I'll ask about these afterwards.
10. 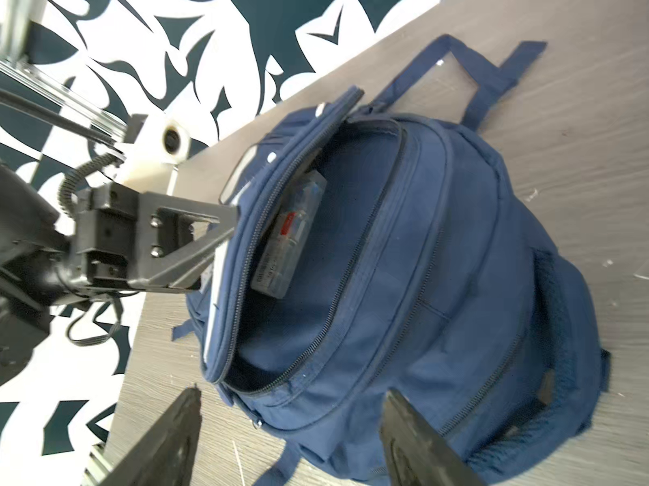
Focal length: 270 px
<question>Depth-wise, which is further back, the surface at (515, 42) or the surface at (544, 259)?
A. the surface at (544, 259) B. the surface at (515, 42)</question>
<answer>B</answer>
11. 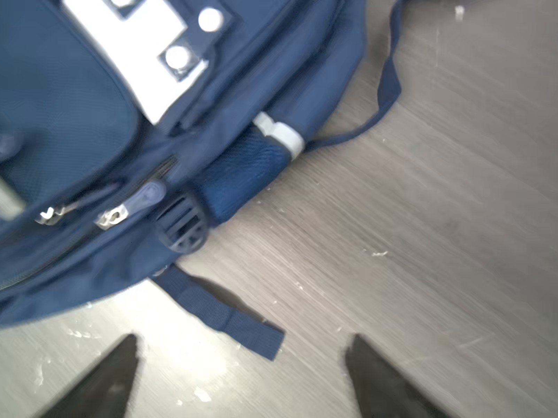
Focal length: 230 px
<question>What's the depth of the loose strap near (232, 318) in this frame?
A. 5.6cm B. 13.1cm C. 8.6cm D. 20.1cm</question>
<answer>D</answer>
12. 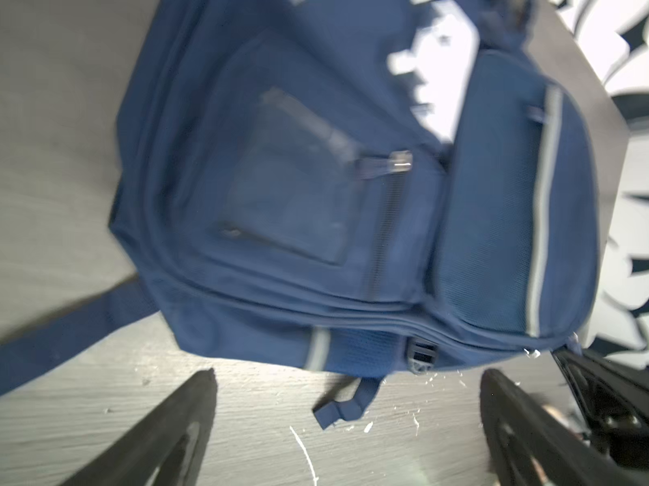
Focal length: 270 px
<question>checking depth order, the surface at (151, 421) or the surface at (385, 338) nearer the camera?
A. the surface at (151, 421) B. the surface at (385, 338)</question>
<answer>A</answer>
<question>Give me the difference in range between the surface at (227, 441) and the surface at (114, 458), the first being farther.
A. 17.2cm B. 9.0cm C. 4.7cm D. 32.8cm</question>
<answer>A</answer>
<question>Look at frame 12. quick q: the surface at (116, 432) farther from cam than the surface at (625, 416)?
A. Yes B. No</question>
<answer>B</answer>
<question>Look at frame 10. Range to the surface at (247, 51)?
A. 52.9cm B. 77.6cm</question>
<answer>A</answer>
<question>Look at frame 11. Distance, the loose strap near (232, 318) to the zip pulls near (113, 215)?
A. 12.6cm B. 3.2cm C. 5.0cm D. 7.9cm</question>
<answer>A</answer>
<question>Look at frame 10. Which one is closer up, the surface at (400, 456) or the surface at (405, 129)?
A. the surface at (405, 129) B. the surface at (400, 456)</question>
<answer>B</answer>
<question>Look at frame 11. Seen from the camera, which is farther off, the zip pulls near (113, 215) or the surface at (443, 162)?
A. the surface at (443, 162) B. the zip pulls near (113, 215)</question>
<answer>A</answer>
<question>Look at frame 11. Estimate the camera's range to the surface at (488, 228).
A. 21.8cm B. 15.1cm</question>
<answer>A</answer>
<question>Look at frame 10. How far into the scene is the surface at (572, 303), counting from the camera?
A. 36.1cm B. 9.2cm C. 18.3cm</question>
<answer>C</answer>
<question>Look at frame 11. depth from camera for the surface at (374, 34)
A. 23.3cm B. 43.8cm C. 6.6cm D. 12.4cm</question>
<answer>A</answer>
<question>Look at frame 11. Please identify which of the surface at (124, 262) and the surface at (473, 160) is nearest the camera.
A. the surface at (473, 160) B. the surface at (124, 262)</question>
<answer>B</answer>
